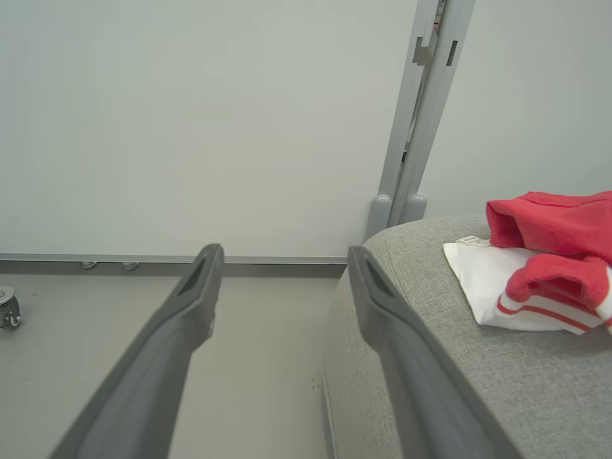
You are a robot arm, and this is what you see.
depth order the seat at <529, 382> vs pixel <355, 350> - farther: pixel <355, 350>
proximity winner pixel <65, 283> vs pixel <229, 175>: pixel <229, 175>
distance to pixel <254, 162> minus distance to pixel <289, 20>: 10.6cm
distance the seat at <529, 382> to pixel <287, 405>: 41.8cm
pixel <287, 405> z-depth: 51.2cm
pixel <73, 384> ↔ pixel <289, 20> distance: 71.3cm
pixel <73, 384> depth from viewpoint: 49.9cm
